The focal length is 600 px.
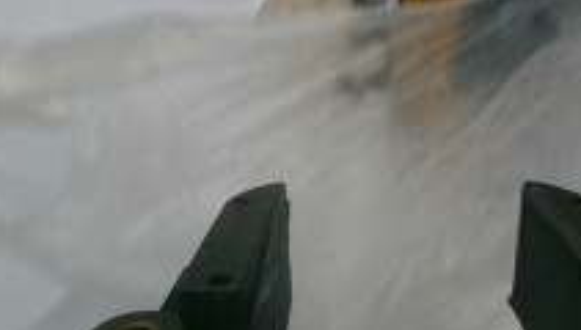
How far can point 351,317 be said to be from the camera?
0.212 meters

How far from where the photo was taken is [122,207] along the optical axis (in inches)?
10.05

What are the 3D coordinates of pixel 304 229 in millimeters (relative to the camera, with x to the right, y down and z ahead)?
(6, 26, 237)

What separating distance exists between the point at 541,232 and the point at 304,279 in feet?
0.468

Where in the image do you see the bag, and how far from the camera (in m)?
(342, 122), 0.270 m

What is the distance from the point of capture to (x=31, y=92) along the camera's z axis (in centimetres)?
30.3

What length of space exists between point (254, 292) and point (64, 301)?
17.1cm

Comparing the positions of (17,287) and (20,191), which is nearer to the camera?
(17,287)

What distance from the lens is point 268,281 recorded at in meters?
0.086

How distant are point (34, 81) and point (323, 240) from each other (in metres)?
0.173

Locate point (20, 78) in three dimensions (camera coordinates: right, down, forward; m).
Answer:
(-0.133, -0.042, 0.312)

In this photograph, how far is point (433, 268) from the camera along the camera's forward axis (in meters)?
0.224

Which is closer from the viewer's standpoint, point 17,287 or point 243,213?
point 243,213

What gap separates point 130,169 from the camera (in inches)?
10.50

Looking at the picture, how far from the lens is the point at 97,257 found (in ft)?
0.785

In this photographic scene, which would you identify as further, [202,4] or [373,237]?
[202,4]

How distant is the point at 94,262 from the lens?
23.7 centimetres

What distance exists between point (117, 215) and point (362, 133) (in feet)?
0.359
